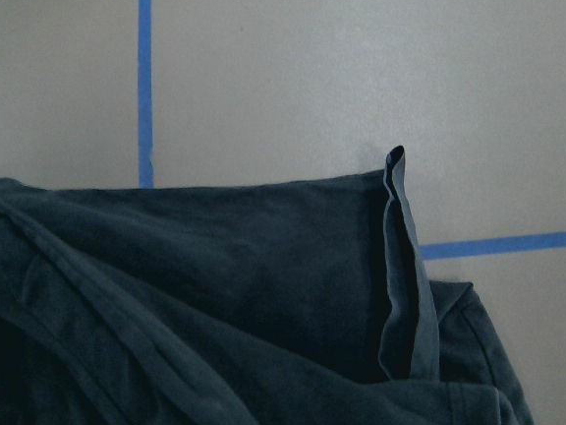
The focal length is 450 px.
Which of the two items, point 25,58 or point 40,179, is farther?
point 25,58

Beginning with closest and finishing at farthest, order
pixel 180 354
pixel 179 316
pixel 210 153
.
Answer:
pixel 180 354
pixel 179 316
pixel 210 153

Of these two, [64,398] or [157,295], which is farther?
[157,295]

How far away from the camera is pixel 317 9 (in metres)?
0.351

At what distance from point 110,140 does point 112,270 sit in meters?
0.099

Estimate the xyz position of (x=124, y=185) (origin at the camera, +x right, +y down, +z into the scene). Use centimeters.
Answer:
(-10.6, -1.8, 30.1)

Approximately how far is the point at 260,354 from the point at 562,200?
0.217m

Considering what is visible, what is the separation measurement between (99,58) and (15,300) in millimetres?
190

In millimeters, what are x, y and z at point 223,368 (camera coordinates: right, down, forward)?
(-31, 81, 233)

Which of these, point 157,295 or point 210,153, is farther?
point 210,153

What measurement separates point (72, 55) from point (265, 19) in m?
0.147

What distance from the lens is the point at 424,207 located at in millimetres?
295

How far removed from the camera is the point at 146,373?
207 millimetres

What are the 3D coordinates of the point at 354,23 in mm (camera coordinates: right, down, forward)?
(54, -143, 346)

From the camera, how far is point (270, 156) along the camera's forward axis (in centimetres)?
30.8

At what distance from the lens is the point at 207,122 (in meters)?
0.318

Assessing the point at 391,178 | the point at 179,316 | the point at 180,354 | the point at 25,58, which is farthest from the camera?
the point at 25,58

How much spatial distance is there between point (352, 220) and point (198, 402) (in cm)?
14.3

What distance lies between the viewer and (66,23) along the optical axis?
0.348 metres

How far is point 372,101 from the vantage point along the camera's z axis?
323mm

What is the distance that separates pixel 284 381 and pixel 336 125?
174 millimetres

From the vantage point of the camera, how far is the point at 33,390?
22.7cm

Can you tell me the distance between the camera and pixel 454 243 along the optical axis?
0.287 metres
